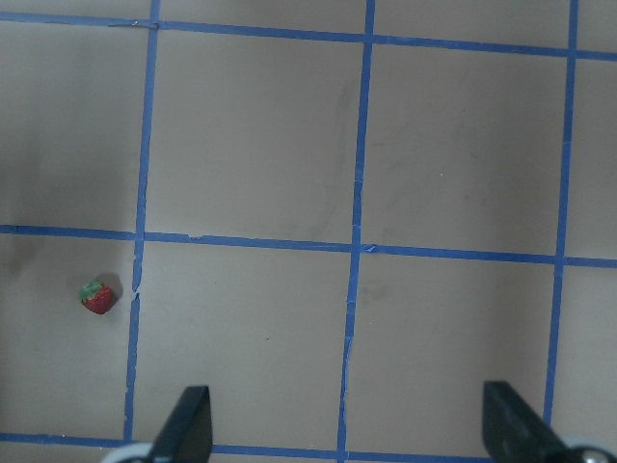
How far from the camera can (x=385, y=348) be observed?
50.9cm

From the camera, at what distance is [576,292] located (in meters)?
0.514

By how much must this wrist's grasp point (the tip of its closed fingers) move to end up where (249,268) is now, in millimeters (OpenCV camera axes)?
(-80, -18, 345)

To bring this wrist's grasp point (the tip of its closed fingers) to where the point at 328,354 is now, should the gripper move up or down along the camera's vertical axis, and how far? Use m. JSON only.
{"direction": "down", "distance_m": 0.080}

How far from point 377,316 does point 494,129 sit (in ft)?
0.828

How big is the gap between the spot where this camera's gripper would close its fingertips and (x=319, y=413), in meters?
0.376

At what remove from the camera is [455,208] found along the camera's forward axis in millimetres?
511

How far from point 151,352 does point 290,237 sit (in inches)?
7.96

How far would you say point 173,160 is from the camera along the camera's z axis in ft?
1.652

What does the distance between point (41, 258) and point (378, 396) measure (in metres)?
0.410

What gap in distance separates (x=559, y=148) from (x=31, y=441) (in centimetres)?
68.5

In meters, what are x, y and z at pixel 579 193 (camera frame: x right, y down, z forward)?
(0.311, -0.046, 0.514)

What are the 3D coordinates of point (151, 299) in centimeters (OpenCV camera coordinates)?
(-17.7, 7.4, 50.3)

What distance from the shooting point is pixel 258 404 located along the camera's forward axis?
0.505 m

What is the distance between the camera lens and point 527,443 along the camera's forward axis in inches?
4.51

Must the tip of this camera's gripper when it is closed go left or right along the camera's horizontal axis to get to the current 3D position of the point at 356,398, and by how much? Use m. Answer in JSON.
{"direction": "right", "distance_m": 0.041}

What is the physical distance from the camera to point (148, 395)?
502mm

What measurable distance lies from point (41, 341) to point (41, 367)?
0.028m

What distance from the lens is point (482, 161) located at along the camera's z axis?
0.512 metres

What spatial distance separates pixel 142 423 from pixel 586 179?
578mm

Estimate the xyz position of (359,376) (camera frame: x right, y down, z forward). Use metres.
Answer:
(0.056, 0.163, 0.508)

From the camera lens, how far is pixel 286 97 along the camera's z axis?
507 millimetres
